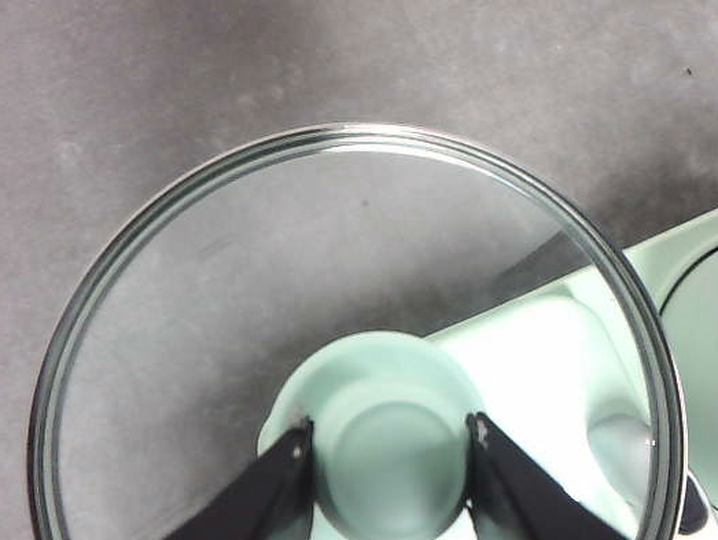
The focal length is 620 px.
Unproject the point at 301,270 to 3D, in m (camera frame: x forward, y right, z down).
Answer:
(0.361, -0.033, 0.000)

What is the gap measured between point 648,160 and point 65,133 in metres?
0.34

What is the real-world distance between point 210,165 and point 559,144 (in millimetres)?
282

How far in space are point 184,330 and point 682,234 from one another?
0.27 meters

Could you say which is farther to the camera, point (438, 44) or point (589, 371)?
point (438, 44)

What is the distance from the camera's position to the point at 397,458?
0.11 meters

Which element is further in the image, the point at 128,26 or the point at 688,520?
the point at 128,26

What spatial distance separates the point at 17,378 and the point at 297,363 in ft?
0.48

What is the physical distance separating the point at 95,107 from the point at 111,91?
13 millimetres

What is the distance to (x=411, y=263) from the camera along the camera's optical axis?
14.40 inches

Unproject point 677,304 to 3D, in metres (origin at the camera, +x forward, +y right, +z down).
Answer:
(0.298, 0.156, 0.017)

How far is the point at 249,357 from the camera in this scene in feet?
1.15

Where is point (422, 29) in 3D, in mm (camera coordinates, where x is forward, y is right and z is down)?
(387, 39, -148)

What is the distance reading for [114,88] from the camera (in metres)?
0.37

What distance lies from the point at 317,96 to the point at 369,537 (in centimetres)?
30.9

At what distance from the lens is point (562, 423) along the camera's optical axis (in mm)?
267

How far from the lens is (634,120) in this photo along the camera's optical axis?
385 millimetres

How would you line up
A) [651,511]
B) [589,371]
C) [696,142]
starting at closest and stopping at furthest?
1. [651,511]
2. [589,371]
3. [696,142]

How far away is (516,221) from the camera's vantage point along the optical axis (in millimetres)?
372

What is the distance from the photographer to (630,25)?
39.4cm

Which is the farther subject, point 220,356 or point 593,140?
point 593,140

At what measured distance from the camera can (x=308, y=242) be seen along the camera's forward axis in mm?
364

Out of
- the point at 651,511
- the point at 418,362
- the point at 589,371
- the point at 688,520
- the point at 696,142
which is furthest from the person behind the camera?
the point at 696,142
